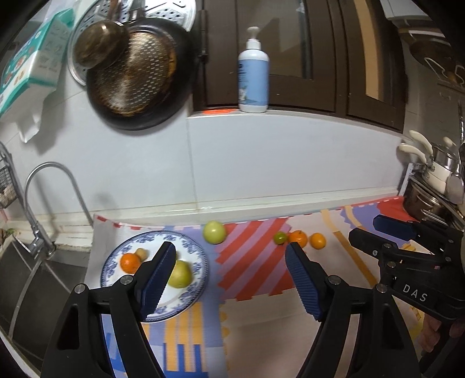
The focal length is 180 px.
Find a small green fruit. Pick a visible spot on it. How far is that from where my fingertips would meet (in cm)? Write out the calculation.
Where the fingertips would meet: at (230, 244), depth ≈ 13.1 cm
Small green fruit: at (215, 234), depth ≈ 34.9 cm
Forward = object depth - fingertip depth = 34.9 - 13.1 = 21.8 cm
Right of the fingertips ≈ -2.9 cm
Down from the fingertips ≈ 3.8 cm
Straight-line distance = √(forward² + right² + down²) = √(21.8² + (-2.9)² + 3.8²) = 22.3 cm
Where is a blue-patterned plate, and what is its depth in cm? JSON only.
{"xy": [175, 301], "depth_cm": 24.0}
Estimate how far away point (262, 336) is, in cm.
19.4
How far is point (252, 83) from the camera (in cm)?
28.4
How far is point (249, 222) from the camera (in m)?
0.41
